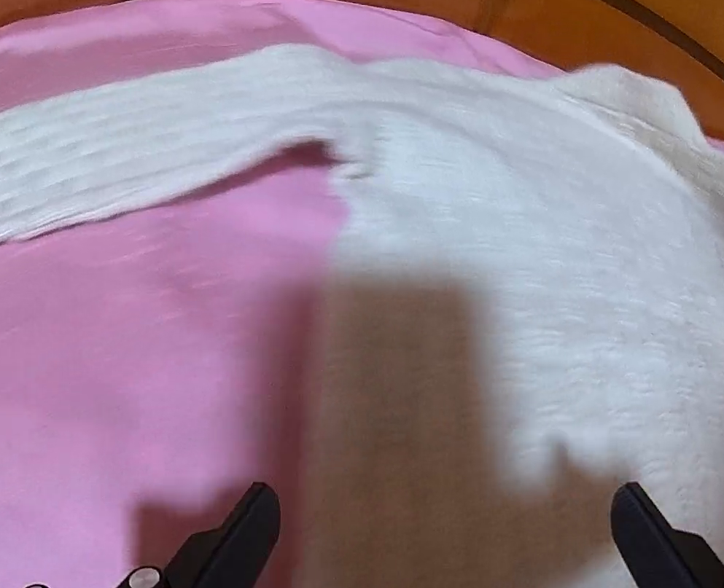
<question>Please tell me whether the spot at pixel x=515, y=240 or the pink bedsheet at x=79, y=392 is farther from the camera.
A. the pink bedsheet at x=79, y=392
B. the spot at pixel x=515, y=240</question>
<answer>B.</answer>
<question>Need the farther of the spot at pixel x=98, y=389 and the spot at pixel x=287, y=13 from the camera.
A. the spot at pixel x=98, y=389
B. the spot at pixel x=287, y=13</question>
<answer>B.</answer>
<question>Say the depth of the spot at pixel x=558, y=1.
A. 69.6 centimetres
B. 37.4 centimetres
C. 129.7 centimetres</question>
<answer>B.</answer>
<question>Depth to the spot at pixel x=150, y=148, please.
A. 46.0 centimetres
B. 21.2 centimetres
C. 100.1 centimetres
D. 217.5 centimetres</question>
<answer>B.</answer>
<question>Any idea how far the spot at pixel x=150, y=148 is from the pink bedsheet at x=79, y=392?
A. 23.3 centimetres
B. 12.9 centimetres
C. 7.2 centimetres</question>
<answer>B.</answer>
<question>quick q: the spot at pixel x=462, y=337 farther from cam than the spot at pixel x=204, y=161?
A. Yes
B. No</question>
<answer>B.</answer>
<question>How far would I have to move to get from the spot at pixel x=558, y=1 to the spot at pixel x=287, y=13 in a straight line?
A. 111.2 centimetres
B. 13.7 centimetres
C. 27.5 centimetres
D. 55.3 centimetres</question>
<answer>C.</answer>
